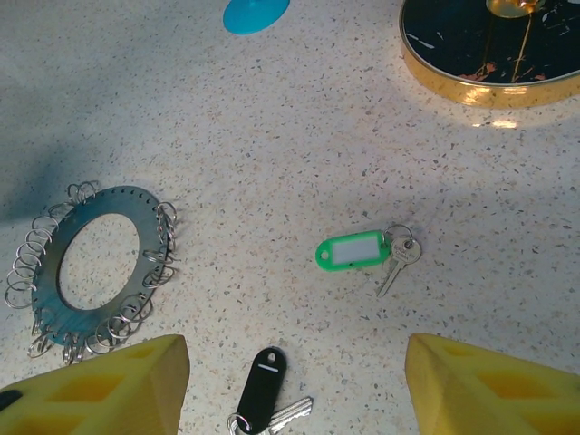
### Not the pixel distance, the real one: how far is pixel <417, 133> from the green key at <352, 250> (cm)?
9.7

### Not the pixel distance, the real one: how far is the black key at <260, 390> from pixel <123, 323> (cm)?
12.4

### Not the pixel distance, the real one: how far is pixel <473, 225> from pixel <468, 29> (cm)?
14.1

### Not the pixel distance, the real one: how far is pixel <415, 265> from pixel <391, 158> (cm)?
7.9

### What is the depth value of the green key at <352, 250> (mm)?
231

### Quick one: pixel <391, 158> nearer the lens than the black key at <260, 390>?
no

